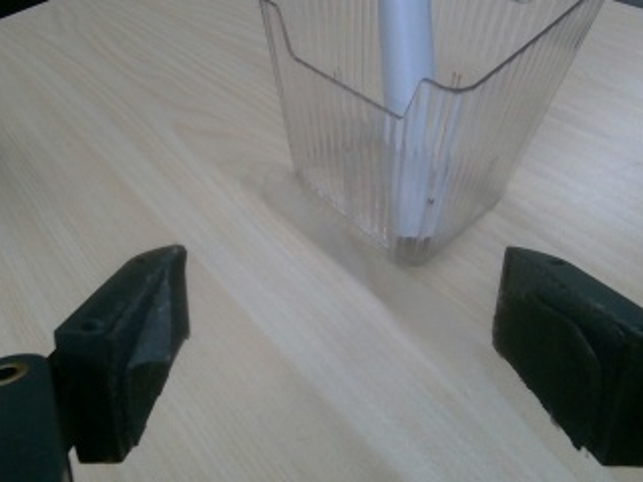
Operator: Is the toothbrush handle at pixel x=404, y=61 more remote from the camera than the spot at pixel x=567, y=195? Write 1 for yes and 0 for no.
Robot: 0
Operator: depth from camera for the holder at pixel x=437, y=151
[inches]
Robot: ~6.2 in
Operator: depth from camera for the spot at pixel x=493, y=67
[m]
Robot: ~0.219 m
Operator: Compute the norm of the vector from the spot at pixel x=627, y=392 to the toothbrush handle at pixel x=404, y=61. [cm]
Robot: ~16.8 cm
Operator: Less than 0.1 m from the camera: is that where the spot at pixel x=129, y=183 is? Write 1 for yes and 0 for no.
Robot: 0
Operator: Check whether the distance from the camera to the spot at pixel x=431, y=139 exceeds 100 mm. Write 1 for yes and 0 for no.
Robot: 1
